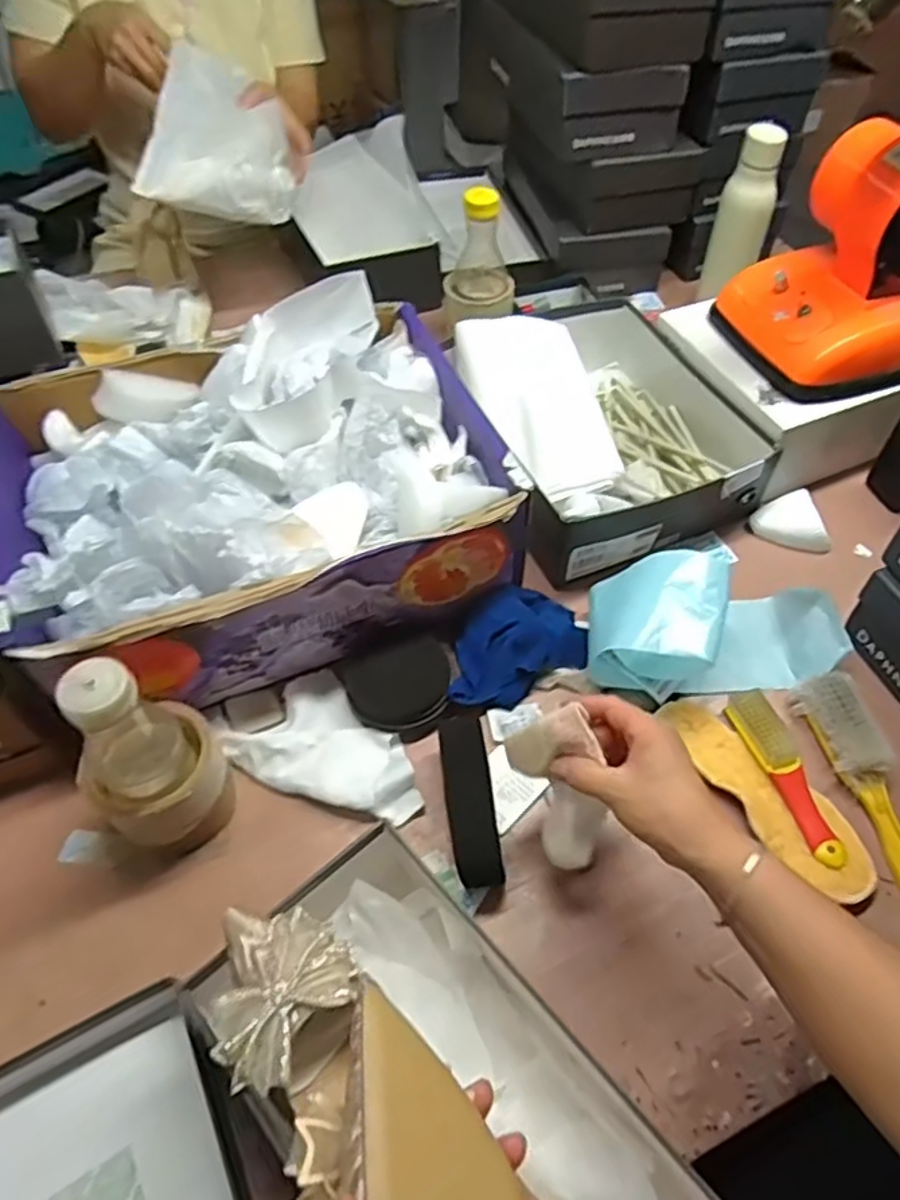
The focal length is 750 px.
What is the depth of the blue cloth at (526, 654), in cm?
67.7
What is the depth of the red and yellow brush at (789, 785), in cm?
62.4
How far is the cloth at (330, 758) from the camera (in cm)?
62.1
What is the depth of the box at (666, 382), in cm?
82.5
